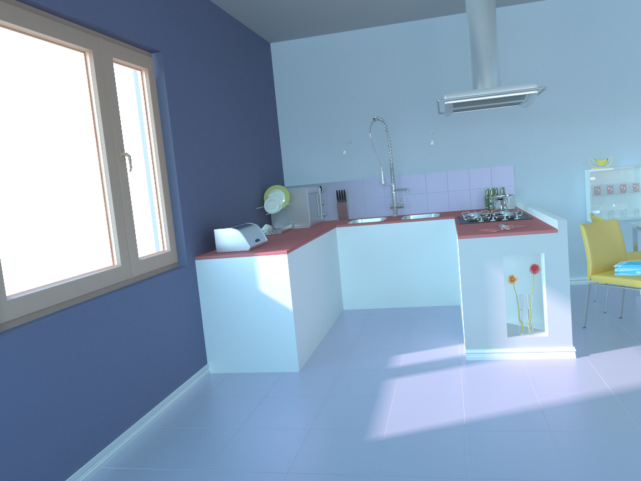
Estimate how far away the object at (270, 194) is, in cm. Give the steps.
Edge pixels: (263, 197), (290, 197)
Actual span ≈ 22.6 cm
Span in the image = 290 - 263 = 27 px
Focal length ≈ 560 px
Depth = focal length · actual span / span in the image = 560 · 22.6 / 27 = 468.7 cm
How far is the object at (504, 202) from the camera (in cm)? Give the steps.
Edge pixels: (493, 202), (514, 202)
Actual span ≈ 16.6 cm
Span in the image = 514 - 493 = 21 px
Depth = focal length · actual span / span in the image = 560 · 16.6 / 21 = 442.7 cm
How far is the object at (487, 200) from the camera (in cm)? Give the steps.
Edge pixels: (486, 188), (487, 210)
Actual span ≈ 19.4 cm
Span in the image = √((487 - 486)² + (210 - 188)²) = 22 px
Depth = focal length · actual span / span in the image = 560 · 19.4 / 22 = 493.8 cm
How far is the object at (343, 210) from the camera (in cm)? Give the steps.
Edge pixels: (341, 202), (343, 220)
Actual span ≈ 17.8 cm
Span in the image = √((343 - 341)² + (220 - 202)²) = 18 px
Depth = focal length · actual span / span in the image = 560 · 17.8 / 18 = 553.8 cm
